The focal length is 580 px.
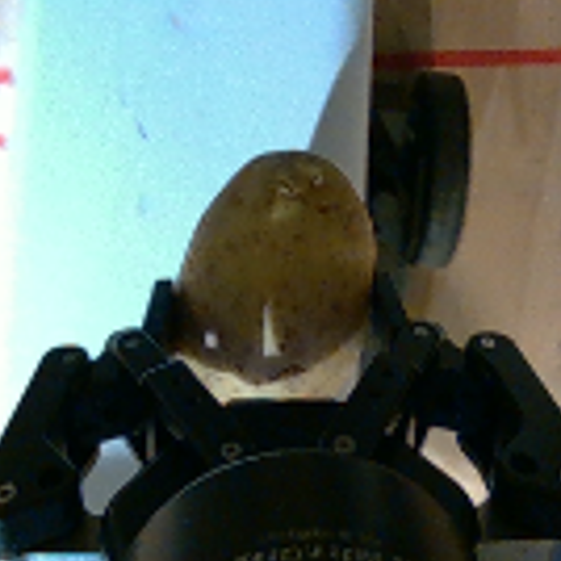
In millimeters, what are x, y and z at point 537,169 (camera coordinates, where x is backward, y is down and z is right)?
(-772, -108, 337)

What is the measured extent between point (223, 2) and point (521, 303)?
64.1 cm

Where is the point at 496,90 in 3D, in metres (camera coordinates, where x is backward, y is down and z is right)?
(-0.747, -0.180, 0.272)

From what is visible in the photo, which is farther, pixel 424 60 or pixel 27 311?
pixel 424 60

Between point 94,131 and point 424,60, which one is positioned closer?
point 94,131

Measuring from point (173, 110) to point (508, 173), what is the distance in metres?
0.59

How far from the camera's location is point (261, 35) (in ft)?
1.02

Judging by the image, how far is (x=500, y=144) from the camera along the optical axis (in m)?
0.76

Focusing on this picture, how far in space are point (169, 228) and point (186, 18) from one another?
8.7cm

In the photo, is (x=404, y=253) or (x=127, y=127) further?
(x=404, y=253)

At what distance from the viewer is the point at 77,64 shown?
0.29 m

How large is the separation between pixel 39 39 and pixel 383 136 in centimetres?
39.9

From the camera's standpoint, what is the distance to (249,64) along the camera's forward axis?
0.31 meters

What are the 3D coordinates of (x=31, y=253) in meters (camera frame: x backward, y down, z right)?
(-0.278, -0.010, -0.123)

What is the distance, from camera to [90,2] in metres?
0.30

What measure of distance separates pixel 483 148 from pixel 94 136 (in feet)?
1.97

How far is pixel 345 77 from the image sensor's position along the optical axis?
1.051 ft

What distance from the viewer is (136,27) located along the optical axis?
0.30 meters

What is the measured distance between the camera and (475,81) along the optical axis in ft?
2.44

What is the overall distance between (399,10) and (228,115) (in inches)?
19.20

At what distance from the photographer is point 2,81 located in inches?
29.19
